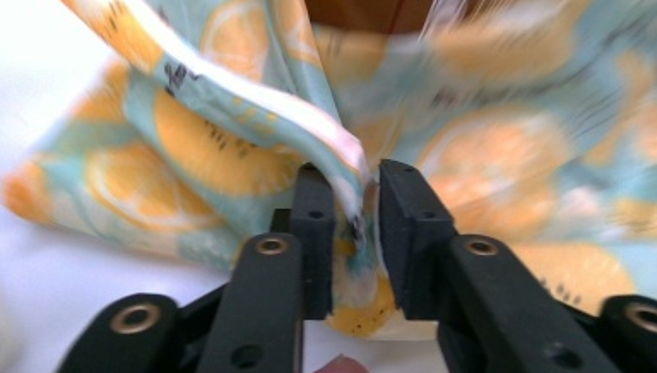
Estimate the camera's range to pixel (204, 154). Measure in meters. 0.097
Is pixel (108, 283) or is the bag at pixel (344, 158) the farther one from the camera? pixel (108, 283)
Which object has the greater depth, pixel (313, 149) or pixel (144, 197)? pixel (144, 197)
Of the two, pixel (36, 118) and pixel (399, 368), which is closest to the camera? pixel (399, 368)
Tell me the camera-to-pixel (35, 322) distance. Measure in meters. 0.105
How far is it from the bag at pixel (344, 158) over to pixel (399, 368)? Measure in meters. 0.069
